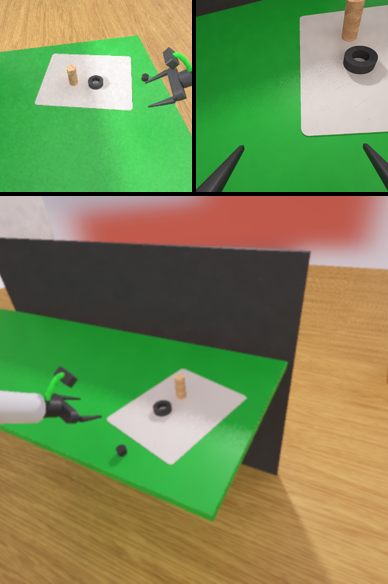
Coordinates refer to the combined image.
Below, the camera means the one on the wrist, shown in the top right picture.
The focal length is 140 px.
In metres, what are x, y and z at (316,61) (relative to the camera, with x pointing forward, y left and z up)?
(0.292, -0.051, 0.073)

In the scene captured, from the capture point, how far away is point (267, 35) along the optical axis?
1.249ft

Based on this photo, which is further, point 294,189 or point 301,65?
point 301,65

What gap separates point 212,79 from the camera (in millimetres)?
318

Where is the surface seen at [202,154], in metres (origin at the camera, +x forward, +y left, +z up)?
(0.223, 0.135, -0.088)

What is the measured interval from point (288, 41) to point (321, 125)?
0.770 ft

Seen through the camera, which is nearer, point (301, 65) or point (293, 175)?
point (293, 175)

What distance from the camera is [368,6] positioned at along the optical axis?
0.384m

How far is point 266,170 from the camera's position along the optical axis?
0.632 feet

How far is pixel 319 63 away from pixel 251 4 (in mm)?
402

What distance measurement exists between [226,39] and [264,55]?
0.149 meters

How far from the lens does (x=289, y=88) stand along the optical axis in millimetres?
266

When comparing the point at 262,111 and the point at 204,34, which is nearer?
the point at 262,111

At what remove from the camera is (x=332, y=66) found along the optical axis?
0.277m

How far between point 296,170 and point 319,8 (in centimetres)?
44.2

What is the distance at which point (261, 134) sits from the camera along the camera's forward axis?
22.3 cm

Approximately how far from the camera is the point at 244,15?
0.471 meters
